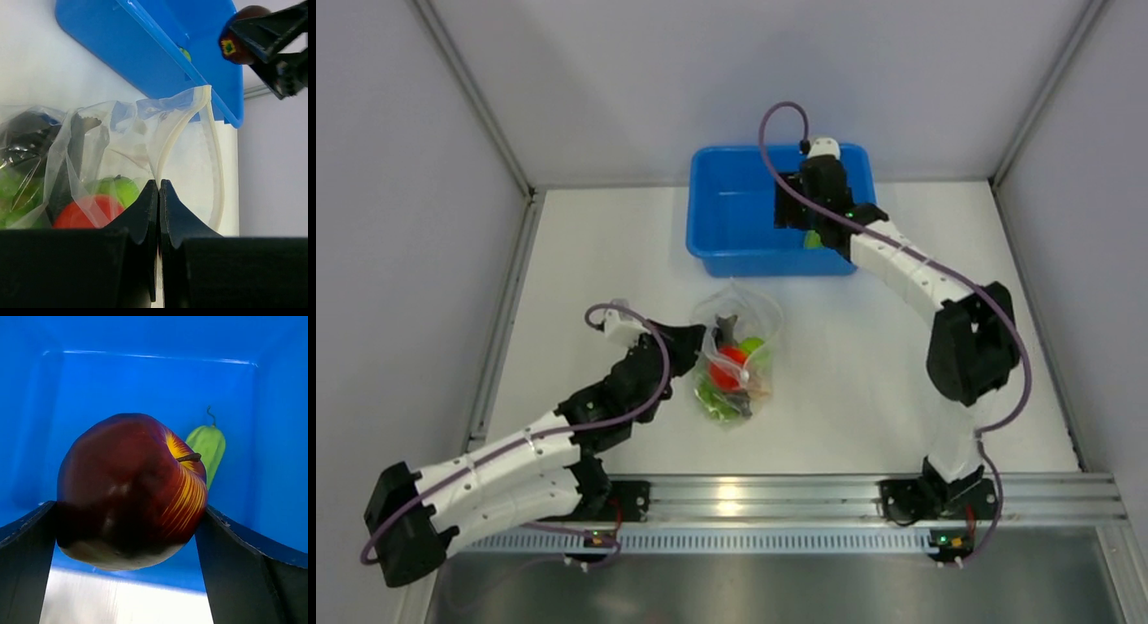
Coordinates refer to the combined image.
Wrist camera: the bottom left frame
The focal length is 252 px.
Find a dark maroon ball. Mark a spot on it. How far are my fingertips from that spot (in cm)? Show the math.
Where the fingertips would meet: at (126, 506), depth ≈ 14.9 cm
Dark maroon ball: at (130, 489), depth ≈ 9.6 cm
Ahead = object depth - fingertip depth = 9.6 - 14.9 = -5.3 cm
Right of the fingertips ≈ 0.3 cm
Down from the fingertips ≈ -1.4 cm
Straight-line distance = sqrt(ahead^2 + right^2 + down^2) = sqrt((-5.3)^2 + 0.3^2 + (-1.4)^2) = 5.5 cm
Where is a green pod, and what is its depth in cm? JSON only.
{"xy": [207, 447], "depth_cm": 27.9}
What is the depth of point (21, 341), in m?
0.329
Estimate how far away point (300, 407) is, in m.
0.245
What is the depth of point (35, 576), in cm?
10.7
